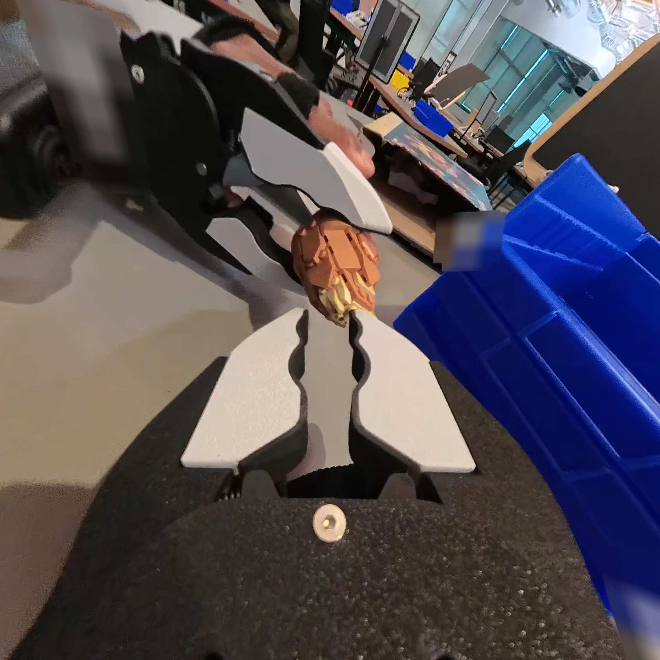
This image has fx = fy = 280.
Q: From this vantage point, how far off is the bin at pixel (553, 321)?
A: Roughly 15.2 cm
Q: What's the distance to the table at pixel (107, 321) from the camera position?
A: Roughly 16.1 cm
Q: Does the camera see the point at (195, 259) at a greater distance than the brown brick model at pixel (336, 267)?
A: Yes
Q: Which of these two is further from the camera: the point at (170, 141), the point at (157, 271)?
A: The point at (157, 271)
